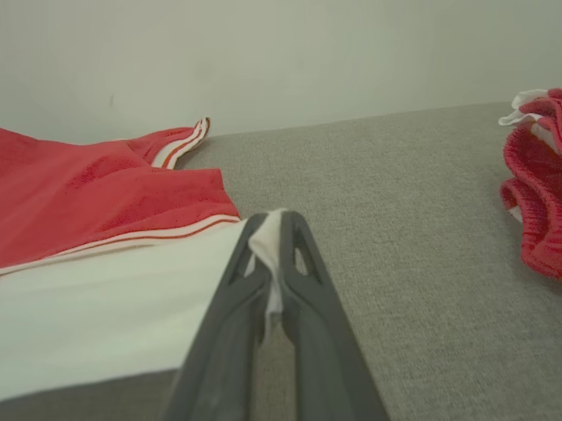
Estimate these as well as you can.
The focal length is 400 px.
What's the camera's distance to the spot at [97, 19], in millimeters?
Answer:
452 mm
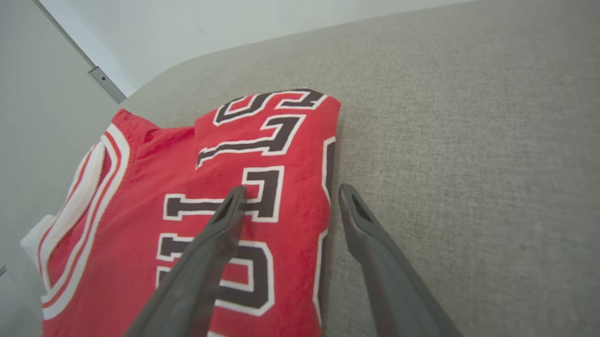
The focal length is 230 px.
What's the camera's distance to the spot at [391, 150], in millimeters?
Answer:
122 mm
